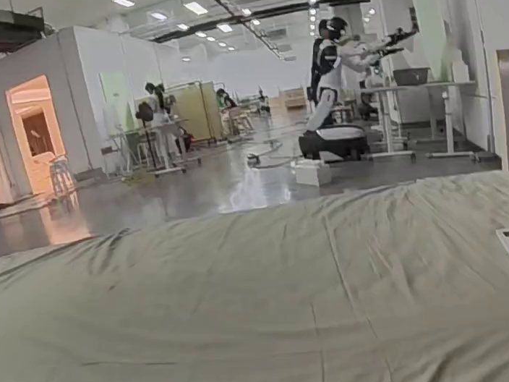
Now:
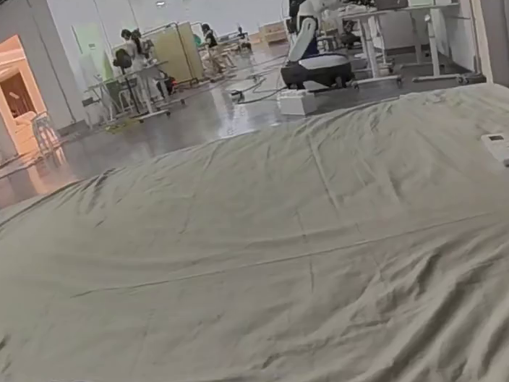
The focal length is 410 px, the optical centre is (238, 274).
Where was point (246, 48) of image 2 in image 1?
[266, 111]
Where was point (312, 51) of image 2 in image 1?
[330, 121]
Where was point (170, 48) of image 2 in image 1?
[192, 106]
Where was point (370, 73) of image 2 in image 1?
[385, 146]
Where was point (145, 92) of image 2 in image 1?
[163, 147]
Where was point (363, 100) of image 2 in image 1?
[378, 178]
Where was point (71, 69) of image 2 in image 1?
[94, 116]
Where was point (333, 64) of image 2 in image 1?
[350, 136]
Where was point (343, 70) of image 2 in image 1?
[358, 142]
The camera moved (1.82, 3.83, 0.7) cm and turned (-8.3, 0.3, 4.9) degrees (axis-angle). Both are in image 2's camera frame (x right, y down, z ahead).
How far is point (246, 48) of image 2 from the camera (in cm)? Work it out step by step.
Same point in image 1: (266, 111)
Lens distortion: too large to triangulate
Depth ~ 638.1 cm
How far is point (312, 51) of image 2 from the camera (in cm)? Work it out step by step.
Same point in image 1: (330, 121)
Lens distortion: too large to triangulate
Depth ~ 381.0 cm
